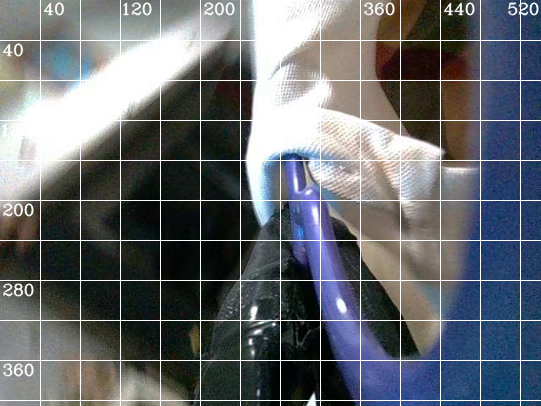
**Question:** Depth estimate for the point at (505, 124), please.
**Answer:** 6.2 centimetres

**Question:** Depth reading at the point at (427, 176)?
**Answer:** 9.0 centimetres

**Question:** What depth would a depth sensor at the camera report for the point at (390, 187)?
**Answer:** 9.1 centimetres

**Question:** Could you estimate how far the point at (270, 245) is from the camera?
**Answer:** 7.5 centimetres

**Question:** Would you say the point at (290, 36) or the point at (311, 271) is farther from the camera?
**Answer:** the point at (290, 36)

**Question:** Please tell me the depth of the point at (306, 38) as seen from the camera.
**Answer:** 10.5 centimetres

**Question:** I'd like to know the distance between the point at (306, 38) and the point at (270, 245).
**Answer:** 6.7 centimetres

